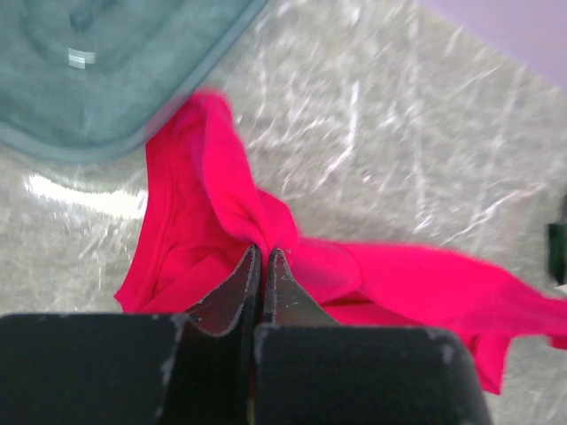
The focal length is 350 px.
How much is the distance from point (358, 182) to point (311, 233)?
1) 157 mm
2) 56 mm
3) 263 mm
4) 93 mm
4
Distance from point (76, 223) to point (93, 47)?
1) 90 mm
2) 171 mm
2
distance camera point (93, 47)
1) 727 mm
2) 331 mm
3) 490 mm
2
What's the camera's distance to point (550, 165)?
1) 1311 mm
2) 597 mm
2
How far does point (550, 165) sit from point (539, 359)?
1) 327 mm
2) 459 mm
1
